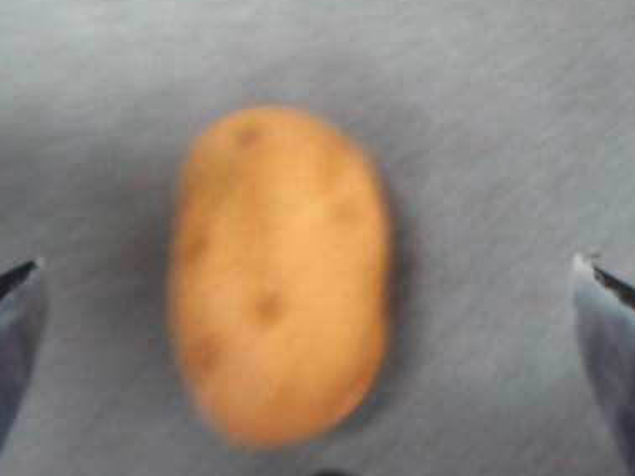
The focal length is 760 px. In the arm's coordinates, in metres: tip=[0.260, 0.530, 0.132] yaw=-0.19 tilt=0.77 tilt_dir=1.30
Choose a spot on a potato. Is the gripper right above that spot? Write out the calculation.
Potato: at (278, 286)
Where the gripper would land: (303, 324)
Gap right in the picture ~ -0.007 m
Gap up in the picture ~ 0.009 m
Picture right, in the arm's axes = (cos(yaw), sin(yaw)) = (cos(-0.19), sin(-0.19)) = (0.982, -0.189)
Picture up, in the arm's axes = (-sin(yaw), cos(yaw)) = (0.189, 0.982)
Move = gap right * picture right + gap up * picture up = -0.007 * (0.982, -0.189) + 0.009 * (0.189, 0.982) = (-0.005, 0.010) m
New position = tip + move = (0.260, 0.530) + (-0.005, 0.010) = (0.255, 0.540) m
Length of the move = sqrt((-0.005)**2 + 0.010**2) = 0.011 m
Lined up (within 0.02 m)? 0.011 < 0.02, so yes
